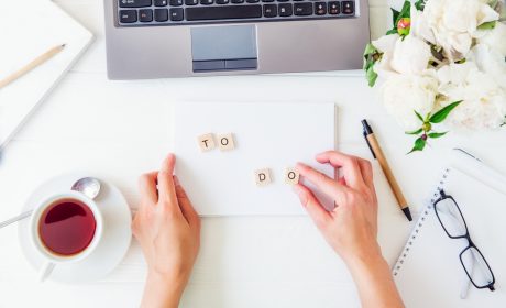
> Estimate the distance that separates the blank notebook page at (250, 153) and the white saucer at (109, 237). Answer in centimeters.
20.3 cm
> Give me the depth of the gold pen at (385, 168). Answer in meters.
0.918 m from the camera.
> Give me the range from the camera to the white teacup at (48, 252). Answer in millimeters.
It's roughly 842 mm from the lens.
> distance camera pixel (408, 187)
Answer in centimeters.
The camera is 93.0 cm from pixel (408, 187).
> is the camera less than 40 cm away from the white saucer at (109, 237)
No.
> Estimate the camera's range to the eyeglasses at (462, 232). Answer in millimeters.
It's 920 mm away.
